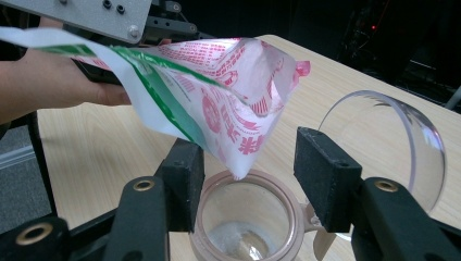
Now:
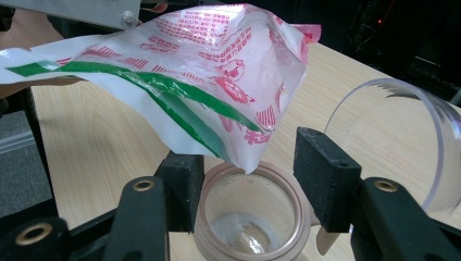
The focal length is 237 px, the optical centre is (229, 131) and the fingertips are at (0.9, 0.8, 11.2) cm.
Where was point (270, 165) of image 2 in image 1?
[264, 174]
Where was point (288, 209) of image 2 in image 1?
[283, 216]
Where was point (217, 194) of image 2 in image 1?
[215, 203]
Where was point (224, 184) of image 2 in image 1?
[221, 193]
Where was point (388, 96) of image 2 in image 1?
[375, 105]
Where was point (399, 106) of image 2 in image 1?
[383, 114]
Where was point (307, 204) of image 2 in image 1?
[300, 210]
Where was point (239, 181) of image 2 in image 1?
[236, 190]
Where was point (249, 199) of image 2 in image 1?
[246, 208]
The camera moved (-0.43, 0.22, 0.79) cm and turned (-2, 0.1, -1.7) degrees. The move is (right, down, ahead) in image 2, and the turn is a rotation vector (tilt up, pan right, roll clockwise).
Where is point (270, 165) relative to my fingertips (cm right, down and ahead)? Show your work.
Match in image 1: (264, 174)
Lens distortion: small
Without the rotation = (264, 174) rotated by (2, -0.1, 1.7) degrees = (262, 167)
Disparity in x = 262 − 270 = -8 px, too small to triangulate
Depth ≈ 17.9 cm
Right of the camera = (x − centre x) × depth ÷ focal length = (270 − 229) × 17.9 ÷ 237 = 3.1 cm
Down from the camera = (y − centre y) × depth ÷ focal length = (165 − 131) × 17.9 ÷ 237 = 2.6 cm
From the fingertips = (right, down, depth) − fingertips = (3.1, 2.6, 17.9) − (0.9, 0.8, 11.2) = (2.2, 1.8, 6.7) cm
Between the fingers? no
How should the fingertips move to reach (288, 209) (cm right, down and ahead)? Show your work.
Match in image 1: (283, 216)
Lens distortion: small
Without the rotation = (283, 216) rotated by (2, -0.1, 1.7) degrees = (280, 208)
Disparity in x = 280 − 288 = -8 px, too small to triangulate
Depth ≈ 17.8 cm
Right of the camera = (x − centre x) × depth ÷ focal length = (288 − 229) × 17.8 ÷ 237 = 4.4 cm
Down from the camera = (y − centre y) × depth ÷ focal length = (209 − 131) × 17.8 ÷ 237 = 5.9 cm
From the fingertips = (right, down, depth) − fingertips = (4.4, 5.9, 17.8) − (0.9, 0.8, 11.2) = (3.5, 5.1, 6.6) cm
Between the fingers? no
